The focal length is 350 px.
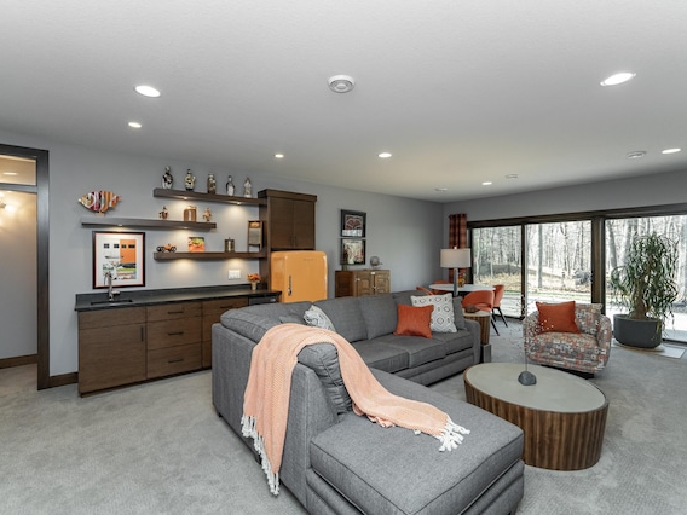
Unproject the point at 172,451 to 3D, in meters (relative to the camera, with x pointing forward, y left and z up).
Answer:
(2.43, 1.18, -1.34)

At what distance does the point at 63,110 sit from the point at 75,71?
0.83 meters

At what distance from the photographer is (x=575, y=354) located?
3.80 metres

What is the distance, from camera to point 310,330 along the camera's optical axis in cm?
210

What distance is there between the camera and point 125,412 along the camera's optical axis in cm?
303

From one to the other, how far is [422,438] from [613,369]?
3.74m

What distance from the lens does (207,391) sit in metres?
3.49

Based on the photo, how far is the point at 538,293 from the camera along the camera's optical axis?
665 cm

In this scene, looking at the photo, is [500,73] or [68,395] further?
[68,395]

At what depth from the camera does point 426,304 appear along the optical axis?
3991 mm

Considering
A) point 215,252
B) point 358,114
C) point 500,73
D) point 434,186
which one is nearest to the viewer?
point 500,73

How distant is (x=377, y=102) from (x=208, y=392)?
3065 millimetres

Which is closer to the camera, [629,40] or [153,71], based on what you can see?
[629,40]

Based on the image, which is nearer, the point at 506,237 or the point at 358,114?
the point at 358,114

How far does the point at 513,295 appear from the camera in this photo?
6.99m

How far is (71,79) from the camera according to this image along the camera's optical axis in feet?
7.64

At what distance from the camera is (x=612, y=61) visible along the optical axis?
208 centimetres

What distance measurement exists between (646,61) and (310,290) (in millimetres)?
4020

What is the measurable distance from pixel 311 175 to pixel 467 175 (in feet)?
7.52

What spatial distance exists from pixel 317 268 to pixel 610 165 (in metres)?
4.11

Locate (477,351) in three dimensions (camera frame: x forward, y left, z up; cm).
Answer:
(407, -154, -108)

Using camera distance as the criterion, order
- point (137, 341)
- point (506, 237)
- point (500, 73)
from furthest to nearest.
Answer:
1. point (506, 237)
2. point (137, 341)
3. point (500, 73)

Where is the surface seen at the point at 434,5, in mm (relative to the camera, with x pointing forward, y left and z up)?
(1626, -422, 1165)
